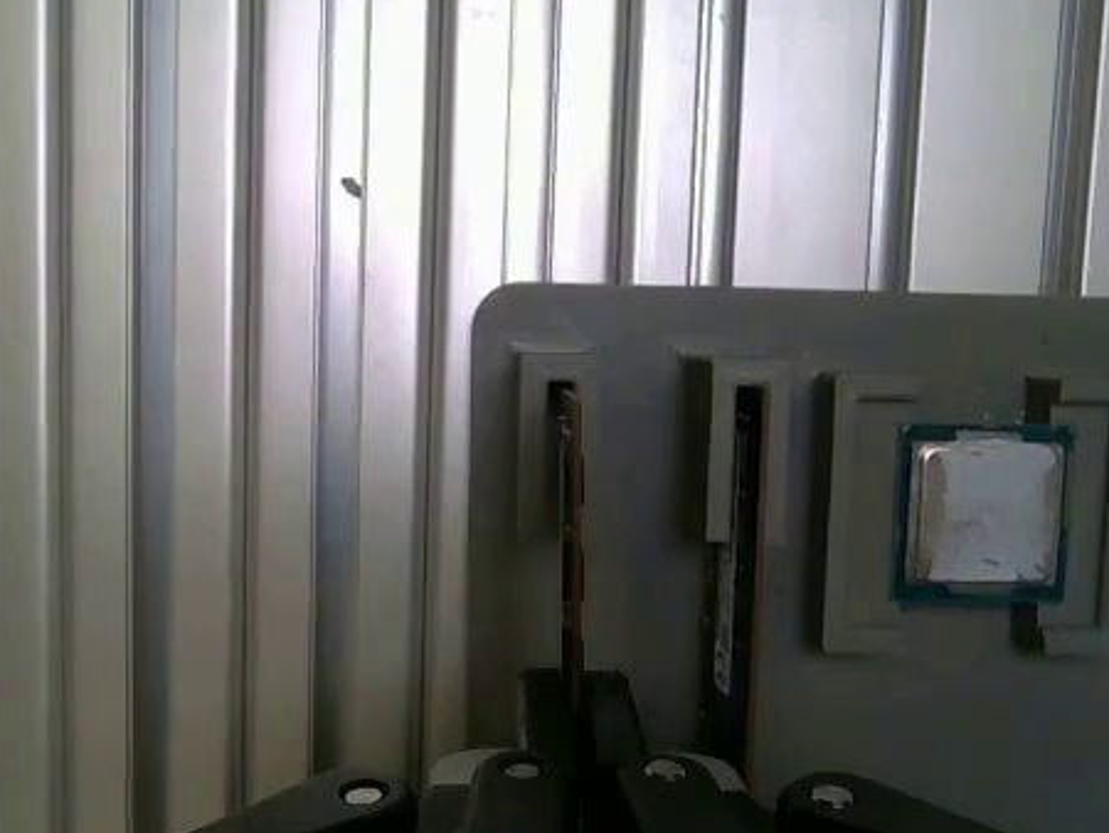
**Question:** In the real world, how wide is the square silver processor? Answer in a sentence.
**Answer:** The square silver processor measures 1.3 inches across.

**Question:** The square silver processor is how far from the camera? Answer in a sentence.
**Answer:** The depth of the square silver processor is 7.7 inches.

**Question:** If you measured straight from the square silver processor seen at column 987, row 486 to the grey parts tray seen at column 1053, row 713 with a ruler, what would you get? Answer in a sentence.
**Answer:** A string stretched from the square silver processor seen at column 987, row 486 to the grey parts tray seen at column 1053, row 713 would measure 2.3 inches.

